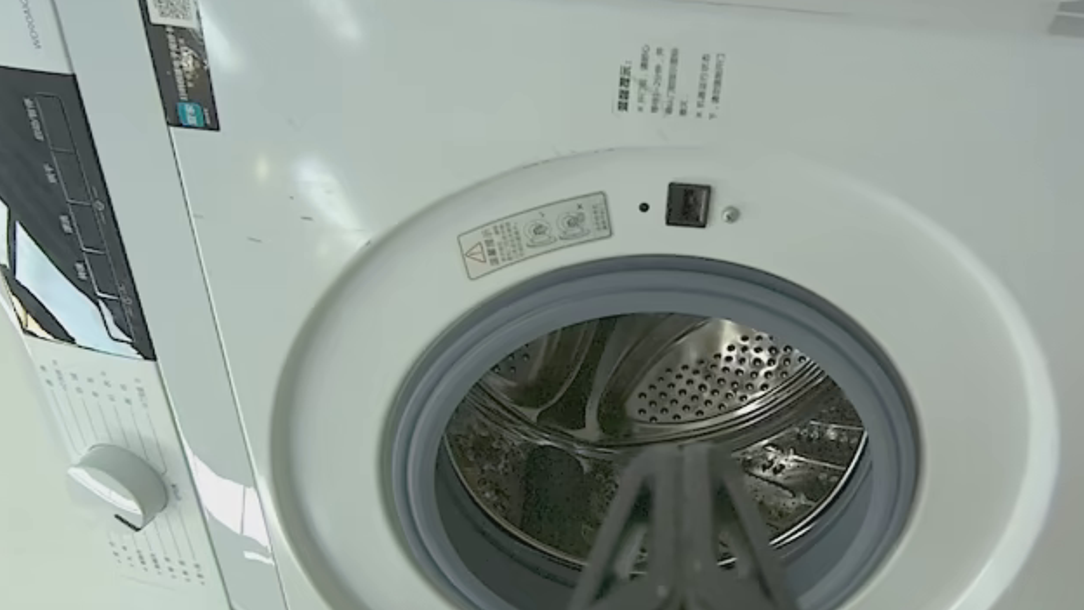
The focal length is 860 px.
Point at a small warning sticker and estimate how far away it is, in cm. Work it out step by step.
Location: (572, 221)
Edges: (463, 256), (609, 211)
Span in the image = sqrt((609 - 463)^2 + (256 - 211)^2) = 153 px
True span ≈ 8.0 cm
Distance from the camera = focal length * true span / span in the image = 860 * 8.0 / 153 = 45.0 cm
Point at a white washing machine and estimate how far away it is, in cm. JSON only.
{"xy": [1003, 221], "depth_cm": 43.1}
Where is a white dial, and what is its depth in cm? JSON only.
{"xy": [115, 482], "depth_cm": 51.5}
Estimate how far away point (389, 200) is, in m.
0.415
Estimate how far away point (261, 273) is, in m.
0.438
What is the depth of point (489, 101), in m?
0.388
